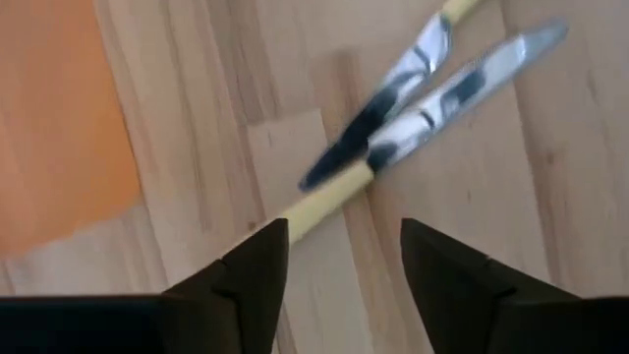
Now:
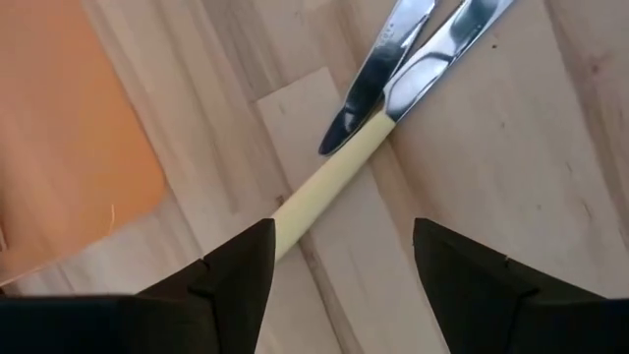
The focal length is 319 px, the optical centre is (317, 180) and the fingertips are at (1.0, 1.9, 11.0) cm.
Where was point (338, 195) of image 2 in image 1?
[309, 233]
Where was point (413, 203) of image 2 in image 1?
[378, 252]
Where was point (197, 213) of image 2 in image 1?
[164, 225]
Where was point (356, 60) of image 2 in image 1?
[347, 109]
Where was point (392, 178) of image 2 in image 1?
[363, 227]
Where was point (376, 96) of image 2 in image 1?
[362, 146]
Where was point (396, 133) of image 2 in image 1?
[373, 186]
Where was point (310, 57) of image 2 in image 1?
[305, 97]
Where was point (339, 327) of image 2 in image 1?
out of view
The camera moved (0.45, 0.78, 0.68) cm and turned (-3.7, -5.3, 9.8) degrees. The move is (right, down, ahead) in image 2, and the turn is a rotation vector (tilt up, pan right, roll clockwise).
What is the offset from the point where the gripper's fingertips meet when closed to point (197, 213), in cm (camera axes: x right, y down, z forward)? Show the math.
In image 1: (164, 225)
Lens distortion: small
With the camera's turn undone = (164, 225) rotated by (3.7, 5.3, -9.8) degrees = (207, 225)
Parallax in y = 225 - 213 = 12 px
Pixels from centre = 225 - 180 = 45 px
Depth = (focal length × move down - pixels from centre × move ahead) / parallax = (319 × 0.78 - 45 × 0.68) / 12 = (248.82 - 30.6) / 12 = 218.22 / 12 = 18.2 cm
Right of the camera = (x - centre x) × depth / focal length = (197 - 317) × 18.2 / 319 = -6.8 cm
Down from the camera = (y - centre y) × depth / focal length = (213 - 180) × 18.2 / 319 = 1.9 cm
From the fingertips = (right, down, depth) - fingertips = (-6.8, 1.9, 18.2) - (1.0, 1.9, 11.0) = (-7.8, 0.0, 7.2) cm
Between the fingers? no
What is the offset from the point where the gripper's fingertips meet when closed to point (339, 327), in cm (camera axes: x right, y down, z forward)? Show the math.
In image 1: out of view, so can't triangulate
Depth ≈ 18.3 cm
Right of the camera = (x - centre x) × depth / focal length = (339 - 317) × 18.3 / 319 = 1.3 cm
Down from the camera = (y - centre y) × depth / focal length = (327 - 180) × 18.3 / 319 = 8.4 cm
From the fingertips = (right, down, depth) - fingertips = (1.3, 8.4, 18.3) - (1.0, 1.9, 11.0) = (0.3, 6.5, 7.3) cm
Between the fingers? no
